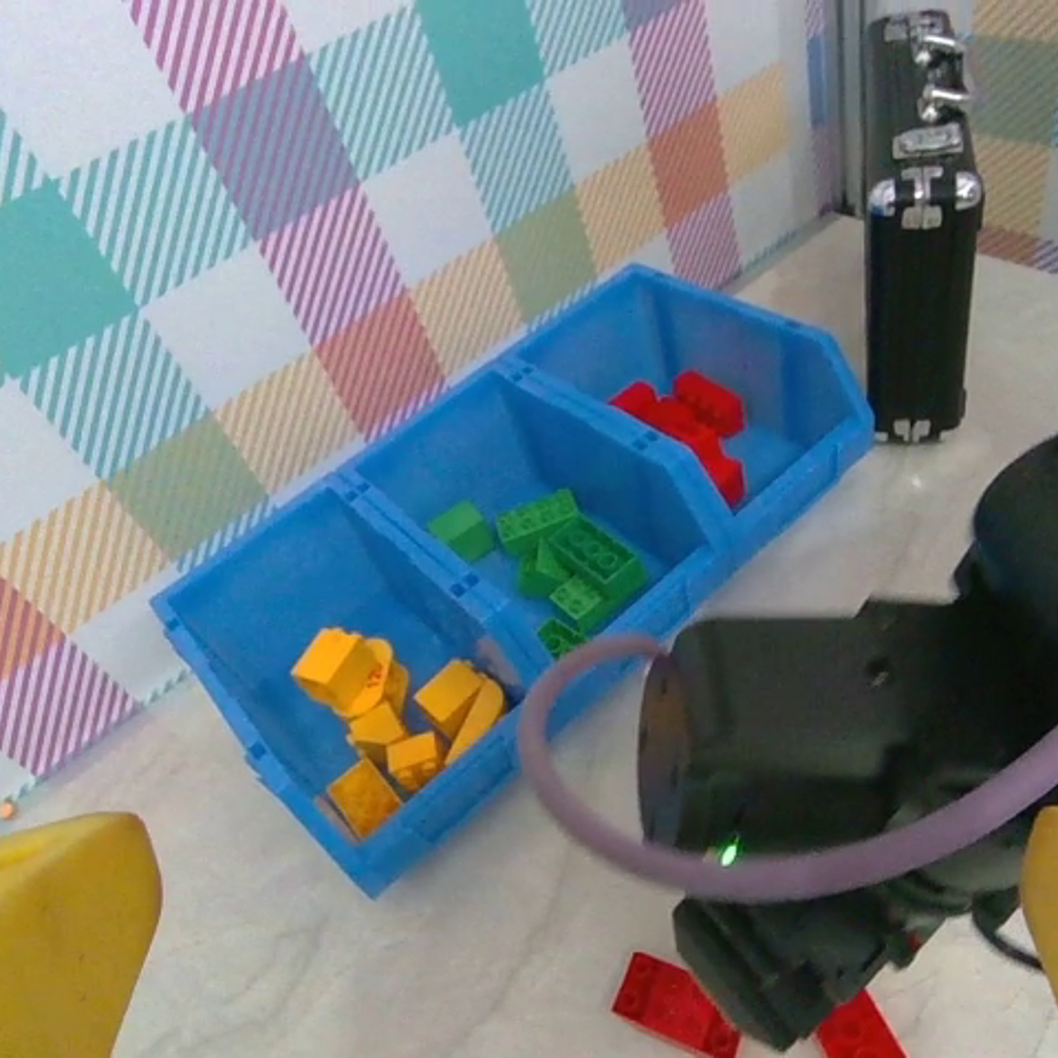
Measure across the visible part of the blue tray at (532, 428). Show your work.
Actual size ≈ 45.6 cm
Edge pixels: (249, 760), (799, 326)
Apparent size = √((799 − 249)² + (760 − 326)²) = 701 px
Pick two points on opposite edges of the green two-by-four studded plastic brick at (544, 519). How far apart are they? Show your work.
Actual size ≈ 6.4 cm
Edge pixels: (500, 542), (575, 504)
Apparent size = √((575 − 500)² + (542 − 504)²) = 84 px
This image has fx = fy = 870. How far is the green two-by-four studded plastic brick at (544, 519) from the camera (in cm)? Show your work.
Distance from the camera = focal length × actual size ÷ apparent size = 870 × 6.4 ÷ 84 = 66.3 cm
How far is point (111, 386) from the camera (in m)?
0.571
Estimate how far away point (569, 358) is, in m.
0.705
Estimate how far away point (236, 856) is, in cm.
55.7
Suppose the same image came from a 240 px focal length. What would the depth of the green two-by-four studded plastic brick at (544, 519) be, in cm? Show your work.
Distance from the camera = focal length × actual size ÷ apparent size = 240 × 6.4 ÷ 84 = 18.3 cm
